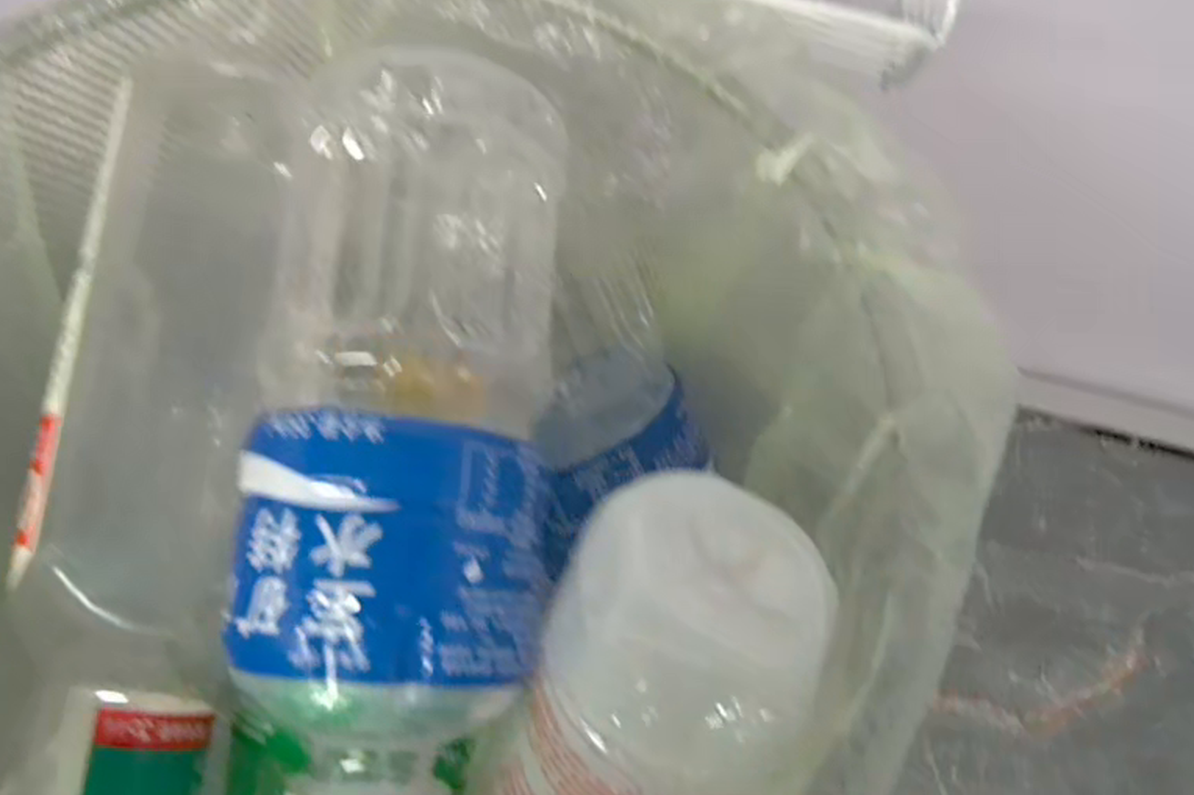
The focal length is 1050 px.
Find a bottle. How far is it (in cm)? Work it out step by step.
Location: (386, 475)
Edge pixels: (239, 520), (540, 560)
Size in the image = sqrt((540 - 239)^2 + (560 - 520)^2) = 304 px
Physical size ≈ 6.0 cm
Distance from the camera = focal length * physical size / size in the image = 1050 * 6.0 / 304 = 20.7 cm
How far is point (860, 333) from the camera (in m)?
0.23
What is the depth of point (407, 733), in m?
0.21
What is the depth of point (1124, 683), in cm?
47.8
